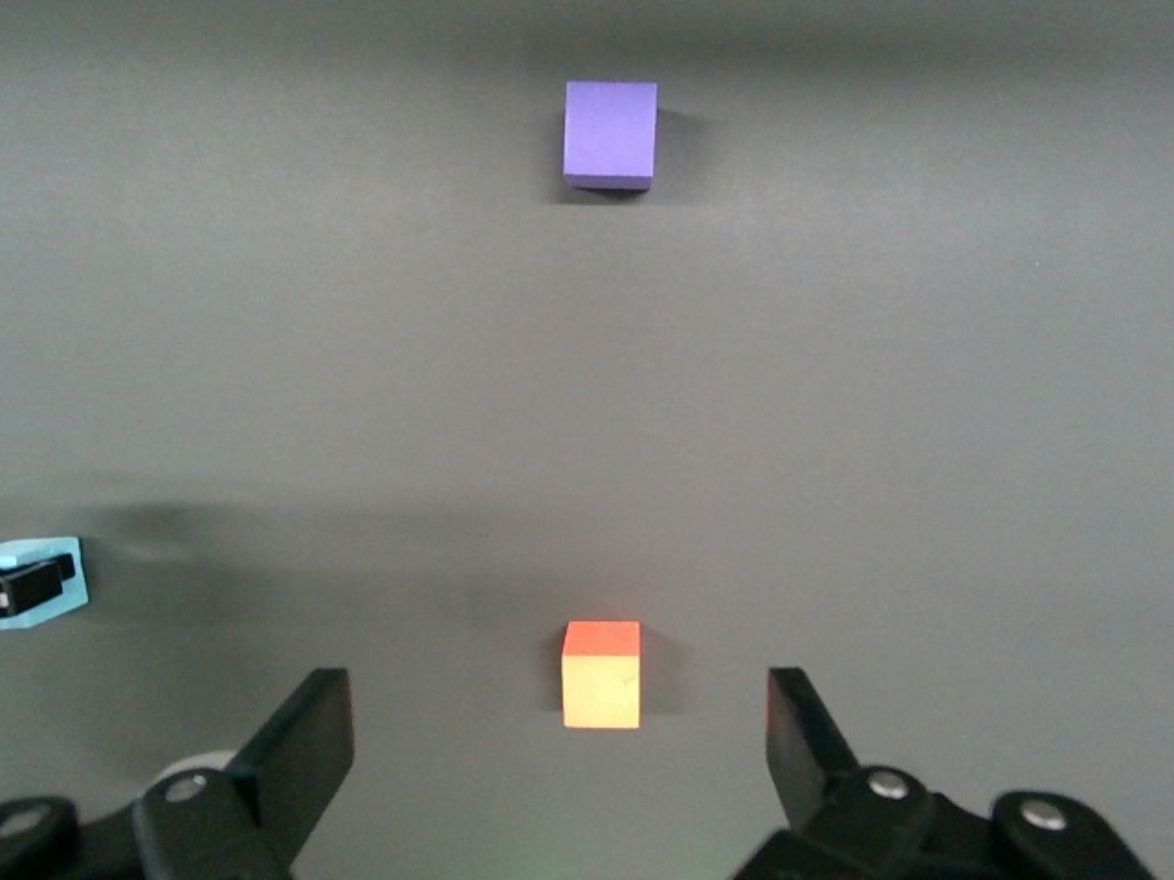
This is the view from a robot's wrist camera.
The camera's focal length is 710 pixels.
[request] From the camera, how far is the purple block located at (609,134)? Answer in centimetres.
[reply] around 47.7 centimetres
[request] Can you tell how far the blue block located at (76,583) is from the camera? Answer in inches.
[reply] around 23.8 inches
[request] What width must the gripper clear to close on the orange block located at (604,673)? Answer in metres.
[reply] around 0.062 metres
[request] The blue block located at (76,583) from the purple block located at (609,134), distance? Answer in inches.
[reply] around 22.7 inches
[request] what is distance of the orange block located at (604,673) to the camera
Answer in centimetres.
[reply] around 55.9 centimetres
